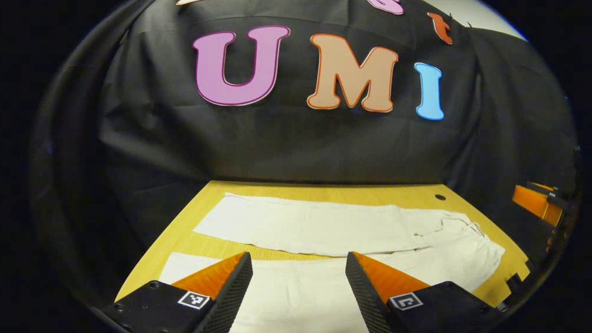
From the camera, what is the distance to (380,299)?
6.8 cm

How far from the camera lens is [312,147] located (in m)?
0.60

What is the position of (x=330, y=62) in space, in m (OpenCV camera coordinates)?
(0.097, -0.348, 0.466)

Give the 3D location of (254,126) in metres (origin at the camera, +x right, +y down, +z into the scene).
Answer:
(-0.129, -0.140, 0.562)

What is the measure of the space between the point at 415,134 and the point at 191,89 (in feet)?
2.53

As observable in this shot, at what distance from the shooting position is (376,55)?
0.45 metres

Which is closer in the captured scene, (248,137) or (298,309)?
(298,309)

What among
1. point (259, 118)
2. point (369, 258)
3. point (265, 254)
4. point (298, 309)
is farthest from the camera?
point (259, 118)

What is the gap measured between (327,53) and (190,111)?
18.58 inches

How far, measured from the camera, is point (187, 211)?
48.5 cm

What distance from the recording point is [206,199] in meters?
0.56

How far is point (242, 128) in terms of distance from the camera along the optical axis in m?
0.56

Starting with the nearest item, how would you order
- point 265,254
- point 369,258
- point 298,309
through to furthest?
point 369,258 → point 298,309 → point 265,254

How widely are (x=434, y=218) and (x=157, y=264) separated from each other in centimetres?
73.9

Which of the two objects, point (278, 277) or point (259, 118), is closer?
point (278, 277)

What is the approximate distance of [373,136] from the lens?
0.57m

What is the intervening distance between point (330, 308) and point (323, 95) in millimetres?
587

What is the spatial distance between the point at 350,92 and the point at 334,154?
0.770ft

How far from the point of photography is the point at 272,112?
0.54 m

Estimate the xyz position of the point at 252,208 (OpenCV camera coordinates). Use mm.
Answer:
(-130, 140, 531)

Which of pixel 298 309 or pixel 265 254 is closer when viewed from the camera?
pixel 298 309

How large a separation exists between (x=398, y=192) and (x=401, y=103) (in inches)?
14.48

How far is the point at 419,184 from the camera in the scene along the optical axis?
0.67 m
